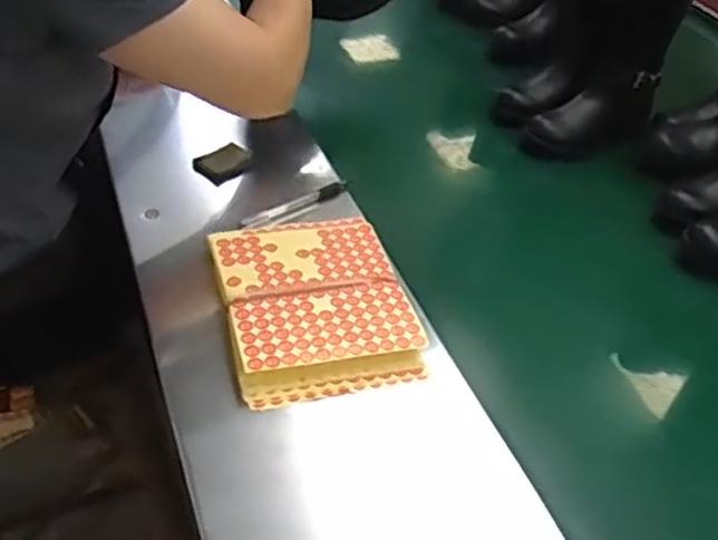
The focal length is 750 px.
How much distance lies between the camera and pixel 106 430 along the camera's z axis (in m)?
1.172

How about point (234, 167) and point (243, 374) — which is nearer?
point (243, 374)

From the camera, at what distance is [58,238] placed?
2.632 ft

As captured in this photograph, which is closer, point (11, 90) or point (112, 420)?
point (11, 90)

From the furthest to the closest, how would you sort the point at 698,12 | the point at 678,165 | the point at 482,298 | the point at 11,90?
1. the point at 698,12
2. the point at 482,298
3. the point at 678,165
4. the point at 11,90

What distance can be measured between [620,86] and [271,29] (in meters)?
0.466

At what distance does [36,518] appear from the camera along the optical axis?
1.079 metres

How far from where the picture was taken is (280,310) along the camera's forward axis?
2.104 feet

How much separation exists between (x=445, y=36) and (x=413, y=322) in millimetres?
807

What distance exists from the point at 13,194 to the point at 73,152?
0.247 feet

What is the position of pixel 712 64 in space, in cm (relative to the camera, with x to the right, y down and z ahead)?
(63.2, -36.7, 133.3)

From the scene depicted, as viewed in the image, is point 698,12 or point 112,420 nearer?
point 112,420

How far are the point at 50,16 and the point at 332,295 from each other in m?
0.360

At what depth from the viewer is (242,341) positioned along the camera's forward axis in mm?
609

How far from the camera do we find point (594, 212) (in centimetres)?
98.5

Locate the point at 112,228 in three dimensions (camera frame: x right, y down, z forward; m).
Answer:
(-0.290, -0.049, 0.877)

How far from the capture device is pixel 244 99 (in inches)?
30.57

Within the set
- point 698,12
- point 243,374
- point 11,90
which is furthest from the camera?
point 698,12

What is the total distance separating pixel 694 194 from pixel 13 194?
74.1cm

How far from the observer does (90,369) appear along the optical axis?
98.9 cm

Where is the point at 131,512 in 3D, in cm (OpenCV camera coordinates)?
(-37.7, 40.1, 123.5)

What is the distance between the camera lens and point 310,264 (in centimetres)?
69.6

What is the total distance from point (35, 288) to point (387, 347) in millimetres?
428
